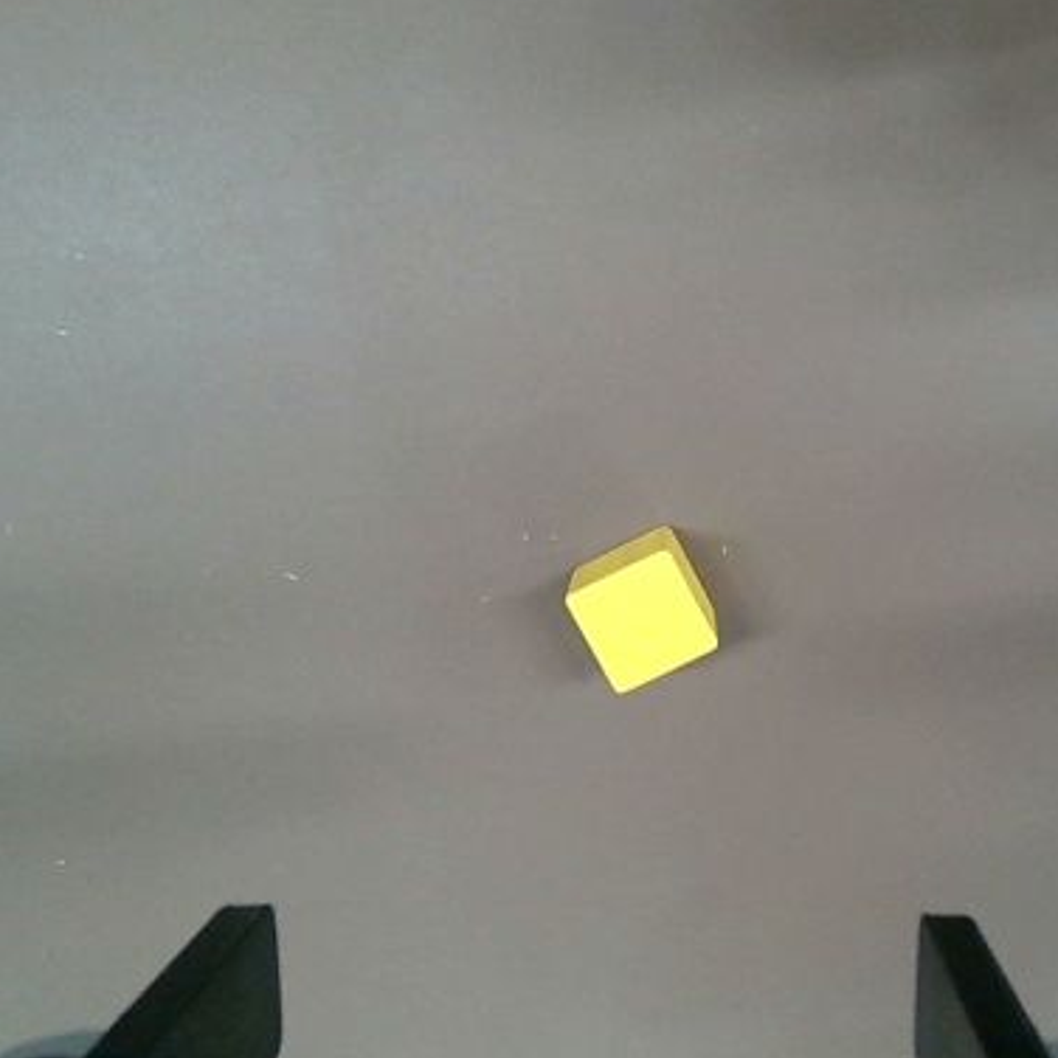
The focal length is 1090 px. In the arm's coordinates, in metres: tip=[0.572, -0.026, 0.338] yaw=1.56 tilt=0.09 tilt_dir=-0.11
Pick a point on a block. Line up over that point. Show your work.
Block: at (642, 609)
Going straight down, the gripper lands at: (652, 539)
Offset right in the picture ~ -0.005 m
Offset up in the picture ~ -0.027 m
Picture right, in the arm's axes = (cos(yaw), sin(yaw)) = (cos(1.56), sin(1.56)) = (0.011, 1.000)
Picture up, in the arm's axes = (-sin(yaw), cos(yaw)) = (-1.000, 0.011)
Move = offset right * picture right + offset up * picture up = -0.005 * (0.011, 1.000) + (-0.027) * (-1.000, 0.011) = (0.027, -0.005) m
Goal = tip + move = (0.572, -0.026) + (0.027, -0.005) = (0.599, -0.031) m
Length of the move = sqrt(0.027**2 + (-0.005)**2) = 0.027 m
Lined up already (within 0.02 m)? 0.027 >= 0.02, so no
